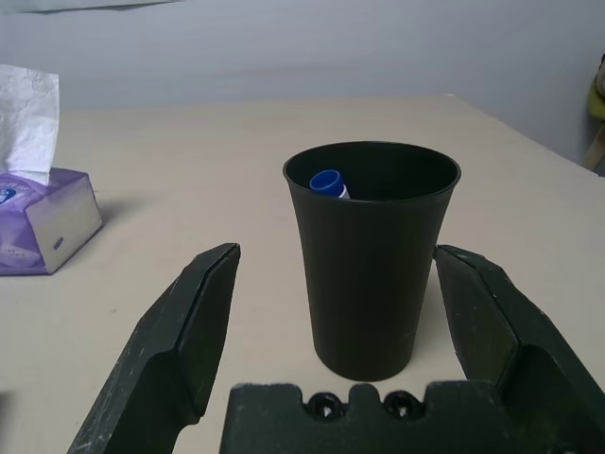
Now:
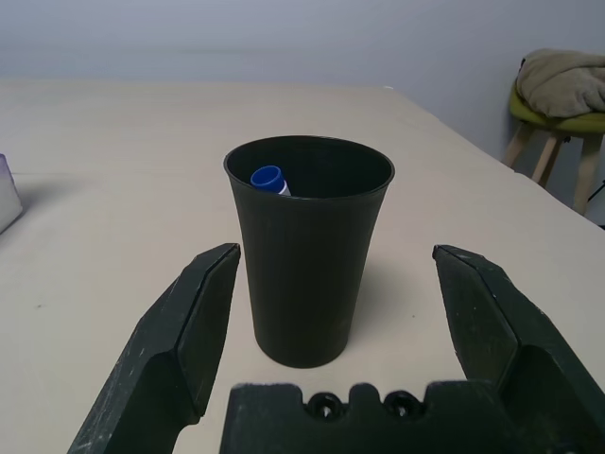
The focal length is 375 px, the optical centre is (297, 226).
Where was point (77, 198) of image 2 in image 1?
[147, 212]
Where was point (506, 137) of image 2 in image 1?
[586, 140]
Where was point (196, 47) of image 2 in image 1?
[256, 69]
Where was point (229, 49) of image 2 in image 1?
[288, 69]
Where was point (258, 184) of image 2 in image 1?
[317, 188]
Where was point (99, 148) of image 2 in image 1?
[168, 166]
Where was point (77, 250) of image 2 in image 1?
[146, 259]
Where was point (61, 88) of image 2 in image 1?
[137, 114]
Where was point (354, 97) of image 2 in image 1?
[414, 107]
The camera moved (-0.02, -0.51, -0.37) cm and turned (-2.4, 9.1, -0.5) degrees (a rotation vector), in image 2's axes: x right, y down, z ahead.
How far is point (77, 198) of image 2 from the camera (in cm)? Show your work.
Match in image 1: (147, 212)
Lens distortion: small
Corrected for the turn = (147, 212) rotated by (2.4, -9.1, 0.5) degrees = (72, 193)
Shift in x = 72 - 77 = -5 px, too small to triangulate
Estimated depth: about 39.1 cm
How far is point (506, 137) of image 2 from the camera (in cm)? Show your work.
Match in image 1: (586, 140)
Lens distortion: small
Corrected for the turn = (586, 140) rotated by (2.4, -9.1, 0.5) degrees = (504, 135)
Shift in x = 504 - 506 = -2 px, too small to triangulate
Estimated depth: about 165.0 cm
